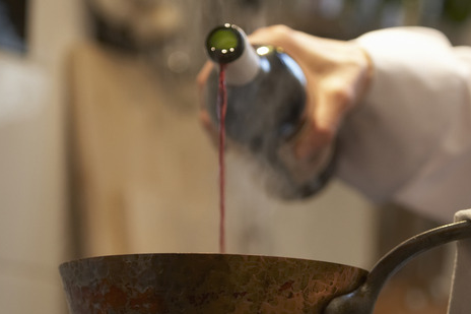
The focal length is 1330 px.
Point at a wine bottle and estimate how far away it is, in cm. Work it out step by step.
Location: (265, 111)
Endpoints: (222, 25), (306, 196)
Span in pixels = √((306 − 222)² + (196 − 25)²) = 191 px
Physical span ≈ 14.1 cm
Depth = focal length × physical span ÷ span in pixels = 1330 × 14.1 ÷ 191 = 98.2 cm
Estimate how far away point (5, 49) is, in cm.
123.6
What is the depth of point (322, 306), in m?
0.79
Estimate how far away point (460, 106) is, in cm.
116.2
